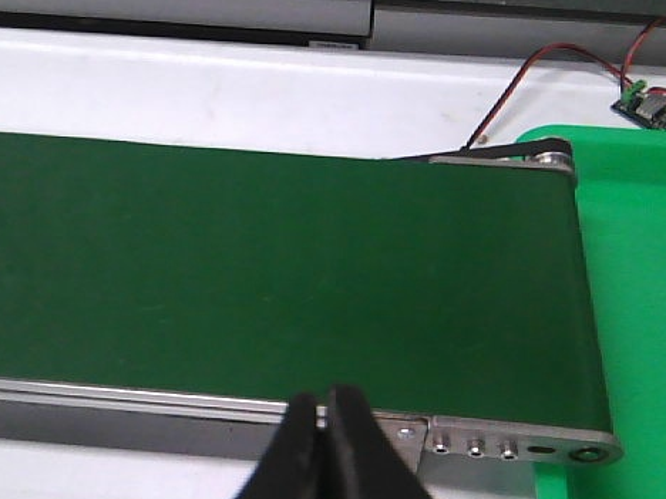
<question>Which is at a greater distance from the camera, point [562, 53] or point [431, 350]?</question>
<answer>point [562, 53]</answer>
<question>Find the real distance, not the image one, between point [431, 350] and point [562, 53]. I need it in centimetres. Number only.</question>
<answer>32.9</answer>
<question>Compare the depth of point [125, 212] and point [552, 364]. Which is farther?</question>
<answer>point [125, 212]</answer>
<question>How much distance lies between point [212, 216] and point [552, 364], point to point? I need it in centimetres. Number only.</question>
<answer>18.0</answer>
